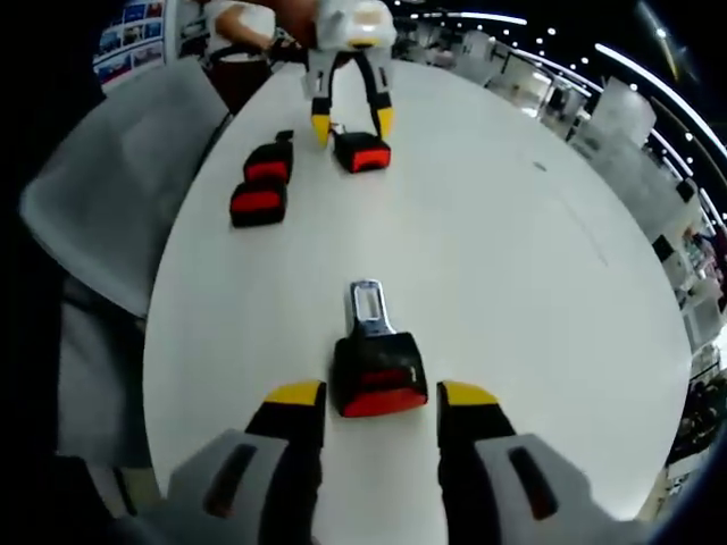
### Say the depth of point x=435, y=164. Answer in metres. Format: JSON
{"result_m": 0.291}

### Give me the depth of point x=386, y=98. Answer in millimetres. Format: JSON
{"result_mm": 220}

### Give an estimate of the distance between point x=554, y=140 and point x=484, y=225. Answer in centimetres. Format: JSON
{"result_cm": 88.4}

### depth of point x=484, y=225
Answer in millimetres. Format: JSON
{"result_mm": 234}

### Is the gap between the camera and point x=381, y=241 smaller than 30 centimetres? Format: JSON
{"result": true}

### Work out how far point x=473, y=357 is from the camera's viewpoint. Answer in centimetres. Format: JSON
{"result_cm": 15.5}

